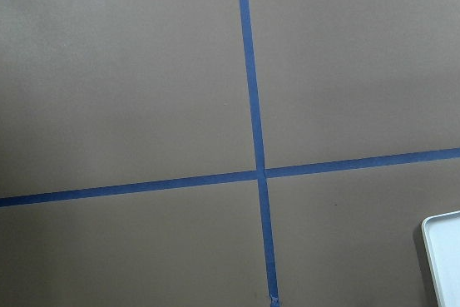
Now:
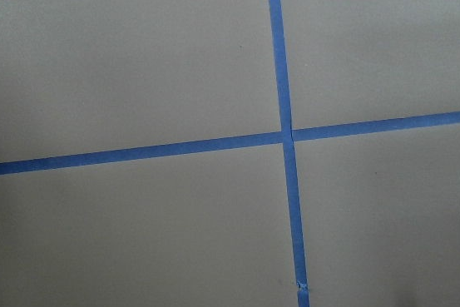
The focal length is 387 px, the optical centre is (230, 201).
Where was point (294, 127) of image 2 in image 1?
[267, 167]
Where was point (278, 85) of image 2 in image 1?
[254, 134]
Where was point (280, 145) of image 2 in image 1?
[255, 181]
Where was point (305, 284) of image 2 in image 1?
[277, 298]
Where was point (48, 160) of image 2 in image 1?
[79, 192]
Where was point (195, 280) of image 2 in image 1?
[186, 290]
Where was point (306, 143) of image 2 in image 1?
[276, 179]
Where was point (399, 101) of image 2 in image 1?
[354, 146]
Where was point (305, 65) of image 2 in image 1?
[275, 118]
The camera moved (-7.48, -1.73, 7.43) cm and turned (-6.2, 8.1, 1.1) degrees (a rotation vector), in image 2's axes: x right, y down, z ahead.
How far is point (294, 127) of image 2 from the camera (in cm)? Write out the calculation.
Match in image 1: (267, 167)
Lens distortion: small
Without the rotation = (267, 167) rotated by (6.2, -8.1, -1.1) degrees = (211, 124)
Shift in x = 211 - 294 = -83 px
Pixels from centre = 211 - 230 = -19 px
Depth = (focal length · move right - pixels from centre · move ahead) / shift = (387 · (-7.48) - (-19) · 7.43) / (-83) = (-2894.76 - (-141.17)) / (-83) = -2753.59 / (-83) = 33.2 cm
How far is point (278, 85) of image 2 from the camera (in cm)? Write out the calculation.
Match in image 1: (254, 134)
Lens distortion: small
Without the rotation = (254, 134) rotated by (6.2, -8.1, -1.1) degrees = (197, 90)
Shift in x = 197 - 278 = -81 px
Pixels from centre = 197 - 230 = -33 px
Depth = (focal length · move right - pixels from centre · move ahead) / shift = (387 · (-7.48) - (-33) · 7.43) / (-81) = (-2894.76 - (-245.19)) / (-81) = -2649.57 / (-81) = 32.7 cm
